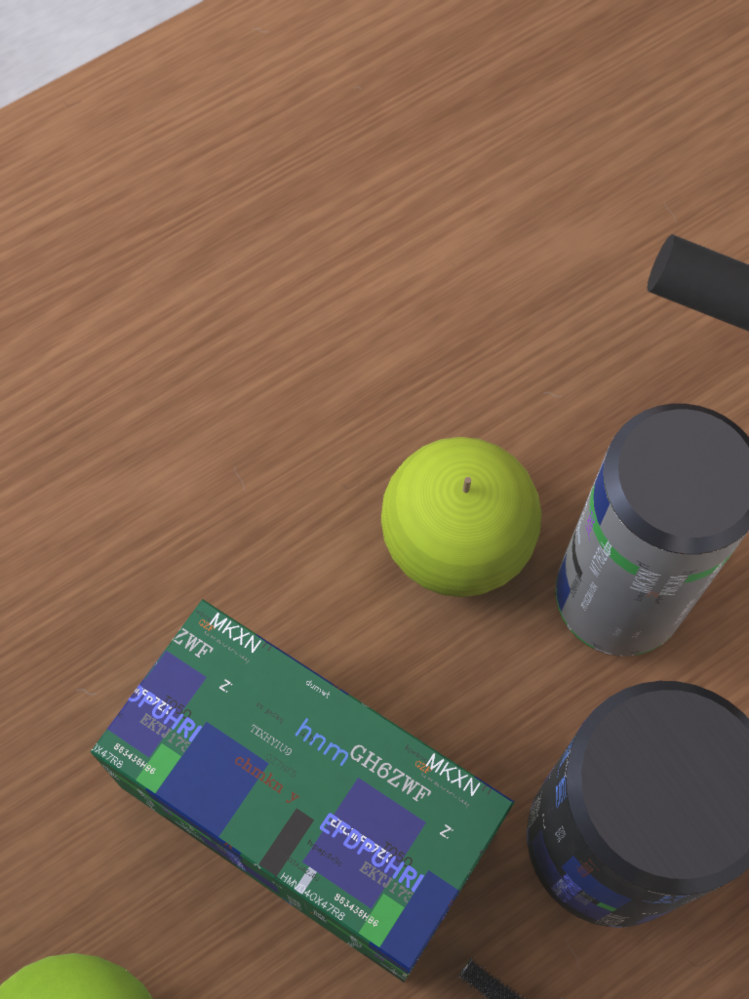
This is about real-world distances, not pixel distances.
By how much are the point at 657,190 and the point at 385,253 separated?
12.9 cm

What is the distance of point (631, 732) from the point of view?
453mm

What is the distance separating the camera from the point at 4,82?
1.572 m

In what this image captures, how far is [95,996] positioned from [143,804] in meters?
0.092

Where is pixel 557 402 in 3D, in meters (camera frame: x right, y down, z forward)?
(0.079, -0.042, 0.628)

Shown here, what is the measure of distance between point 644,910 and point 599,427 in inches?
8.55

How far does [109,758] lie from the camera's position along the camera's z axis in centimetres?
49.9

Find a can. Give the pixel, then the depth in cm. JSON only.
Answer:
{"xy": [654, 528], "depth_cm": 46.5}

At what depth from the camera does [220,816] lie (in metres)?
0.492

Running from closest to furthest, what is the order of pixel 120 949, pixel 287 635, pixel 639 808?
pixel 639 808, pixel 120 949, pixel 287 635

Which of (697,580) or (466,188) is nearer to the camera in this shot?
(697,580)

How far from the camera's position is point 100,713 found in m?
0.577

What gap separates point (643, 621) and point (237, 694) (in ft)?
0.498

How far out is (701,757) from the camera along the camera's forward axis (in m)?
0.450

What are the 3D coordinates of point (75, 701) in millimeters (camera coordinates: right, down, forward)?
(-119, 80, 578)

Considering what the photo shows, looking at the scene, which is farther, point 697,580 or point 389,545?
point 389,545

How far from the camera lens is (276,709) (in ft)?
1.659

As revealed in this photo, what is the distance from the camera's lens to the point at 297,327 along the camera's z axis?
64.0cm
